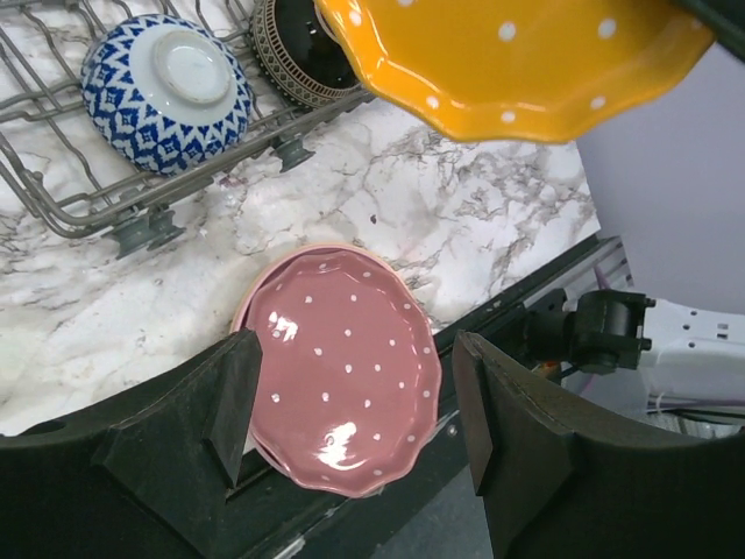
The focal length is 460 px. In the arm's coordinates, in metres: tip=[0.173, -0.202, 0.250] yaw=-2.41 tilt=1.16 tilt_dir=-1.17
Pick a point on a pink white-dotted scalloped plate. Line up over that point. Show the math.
Pink white-dotted scalloped plate: pixel (345, 408)
Where the gripper would land: (174, 354)
Error right in the picture ≈ 0.128 m
Error up in the picture ≈ -0.042 m
Picture right, in the arm's axes = (cos(yaw), sin(yaw)) = (cos(-2.41), sin(-2.41)) = (-0.744, -0.668)
Picture up, in the arm's axes = (-sin(yaw), cos(yaw)) = (0.668, -0.744)
Move = error right × picture right + error up × picture up = 0.128 × (-0.744, -0.668) + (-0.042) × (0.668, -0.744) = (-0.123, -0.054) m
New position = tip + move = (0.173, -0.202) + (-0.123, -0.054) = (0.050, -0.256) m
Length of the move = √((-0.123)² + (-0.054)²) = 0.134 m
Lined up already (within 0.02 m)? 0.134 ≥ 0.02, so no
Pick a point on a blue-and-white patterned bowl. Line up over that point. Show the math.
Blue-and-white patterned bowl: pixel (167, 98)
Where the gripper would land: (174, 354)
Error right in the picture ≈ -0.033 m
Error up in the picture ≈ 0.162 m
Picture right, in the arm's axes = (cos(yaw), sin(yaw)) = (cos(-2.41), sin(-2.41)) = (-0.744, -0.668)
Picture up, in the arm's axes = (-sin(yaw), cos(yaw)) = (0.668, -0.744)
Move = error right × picture right + error up × picture up = -0.033 × (-0.744, -0.668) + 0.162 × (0.668, -0.744) = (0.133, -0.098) m
New position = tip + move = (0.173, -0.202) + (0.133, -0.098) = (0.306, -0.300) m
Length of the move = √(0.133² + (-0.098)²) = 0.165 m
Lined up already (within 0.02 m)? 0.165 ≥ 0.02, so no
